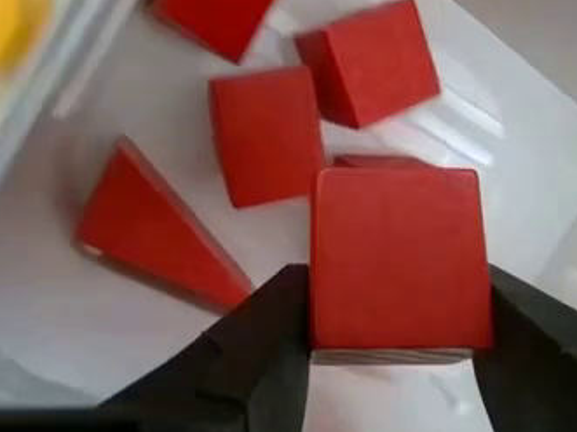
<question>Between the point at (x=190, y=7) and the red block at (x=400, y=262), which is at greater depth? Answer in a sentence.</question>
<answer>Of the pair the point at (x=190, y=7) and the red block at (x=400, y=262), the one farther out is the point at (x=190, y=7).</answer>
<question>Between the red bin at (x=543, y=162) and the point at (x=32, y=28), which is at greater depth? Answer in a sentence.</question>
<answer>Of the pair the red bin at (x=543, y=162) and the point at (x=32, y=28), the one farther out is the red bin at (x=543, y=162).</answer>
<question>Between the point at (x=462, y=274) and the point at (x=297, y=190), which is at greater depth? Answer in a sentence.</question>
<answer>Of the pair the point at (x=462, y=274) and the point at (x=297, y=190), the one farther out is the point at (x=297, y=190).</answer>
<question>Between the point at (x=366, y=258) and the point at (x=543, y=255), which is at greater depth? Answer in a sentence.</question>
<answer>Of the pair the point at (x=366, y=258) and the point at (x=543, y=255), the one farther out is the point at (x=543, y=255).</answer>
<question>camera to the point at (x=20, y=286) distance pls
Use inches. A rough figure will do. Answer in a sentence.</question>
<answer>The distance from the camera to the point at (x=20, y=286) is 7 in.</answer>
<question>So how far is the point at (x=366, y=258) from the red bin at (x=543, y=162), in inches? A rough figure will do. Answer in a sentence.</question>
<answer>Taking depth into account, the point at (x=366, y=258) and the red bin at (x=543, y=162) are 6 in apart.</answer>
